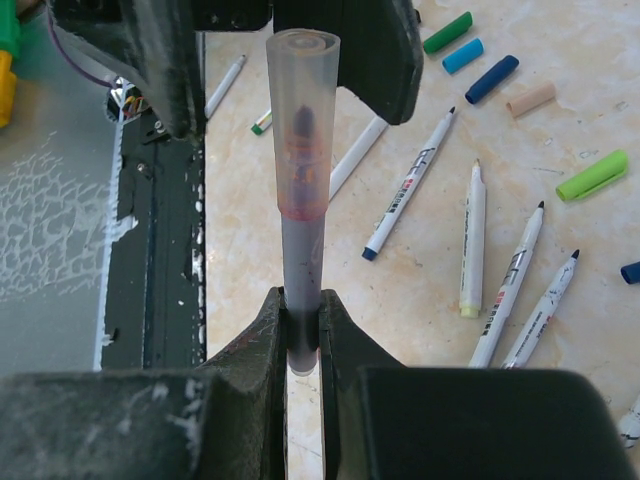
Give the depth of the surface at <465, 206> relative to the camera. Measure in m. Approx. 0.278 m
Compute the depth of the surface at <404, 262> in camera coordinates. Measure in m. Approx. 0.283 m
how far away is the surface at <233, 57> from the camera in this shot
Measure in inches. Approx. 17.2 in
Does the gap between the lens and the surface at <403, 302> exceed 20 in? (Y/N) N
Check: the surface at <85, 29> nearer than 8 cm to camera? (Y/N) N
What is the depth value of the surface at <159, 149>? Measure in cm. Approx. 43.3 cm
